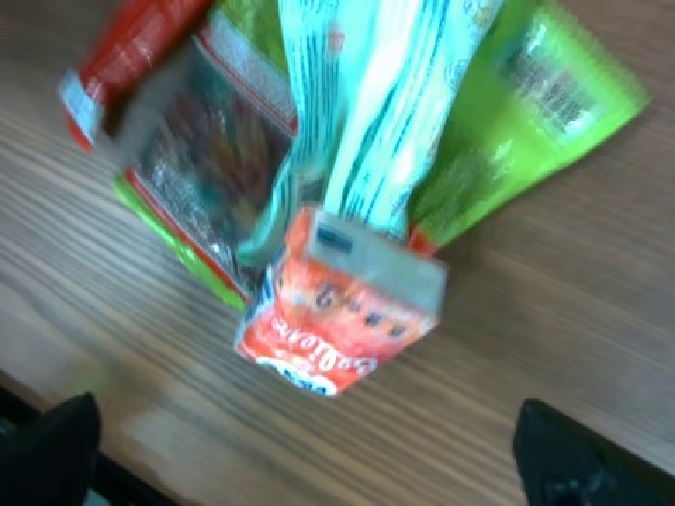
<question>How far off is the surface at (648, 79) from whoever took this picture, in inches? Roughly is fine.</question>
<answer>~6 in</answer>
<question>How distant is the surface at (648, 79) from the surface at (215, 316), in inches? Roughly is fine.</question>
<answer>~8 in</answer>
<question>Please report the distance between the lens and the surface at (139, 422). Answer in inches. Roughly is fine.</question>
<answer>~12 in</answer>
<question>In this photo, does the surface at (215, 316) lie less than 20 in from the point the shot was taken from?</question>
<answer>yes</answer>
